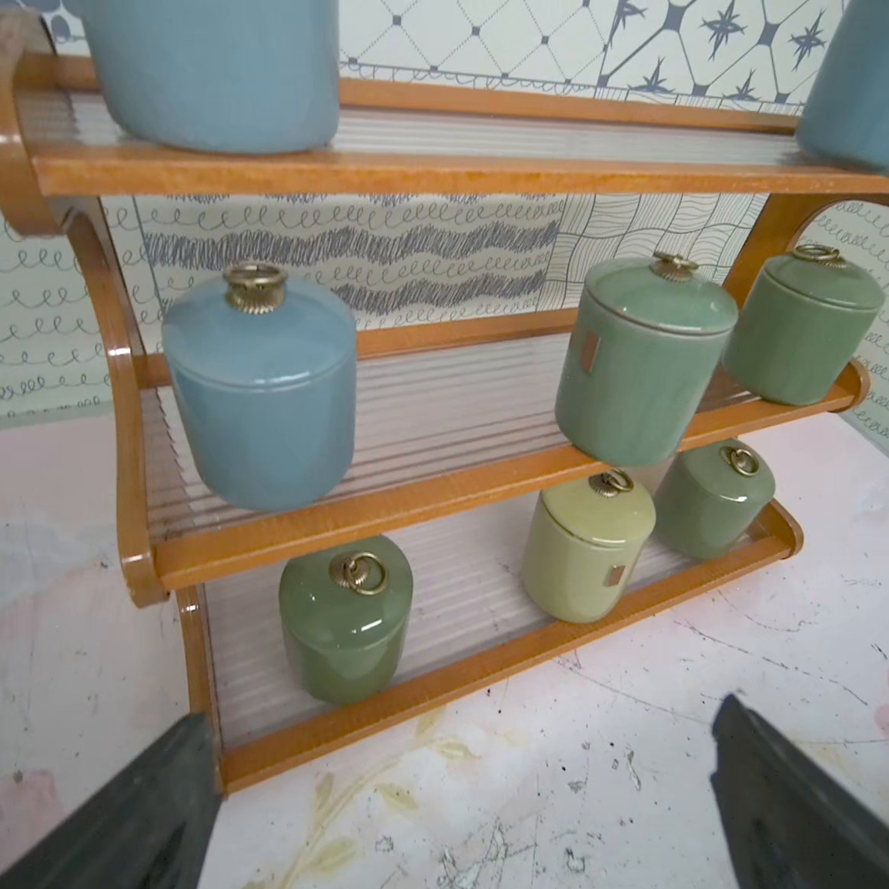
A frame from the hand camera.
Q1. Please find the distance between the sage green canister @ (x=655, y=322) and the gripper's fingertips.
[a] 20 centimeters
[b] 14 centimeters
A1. a

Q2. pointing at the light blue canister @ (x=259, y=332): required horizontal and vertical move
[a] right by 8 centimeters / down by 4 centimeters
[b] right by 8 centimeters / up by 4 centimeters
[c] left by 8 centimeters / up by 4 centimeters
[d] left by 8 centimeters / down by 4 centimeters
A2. c

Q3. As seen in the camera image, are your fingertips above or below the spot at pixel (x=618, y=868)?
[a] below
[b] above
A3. b

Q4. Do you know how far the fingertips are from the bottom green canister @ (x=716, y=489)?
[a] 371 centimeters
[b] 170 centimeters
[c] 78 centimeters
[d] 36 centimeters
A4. d

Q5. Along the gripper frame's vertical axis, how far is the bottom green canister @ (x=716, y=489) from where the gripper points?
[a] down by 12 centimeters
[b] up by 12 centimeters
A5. a

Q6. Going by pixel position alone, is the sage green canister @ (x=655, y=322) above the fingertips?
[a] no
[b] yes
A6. b

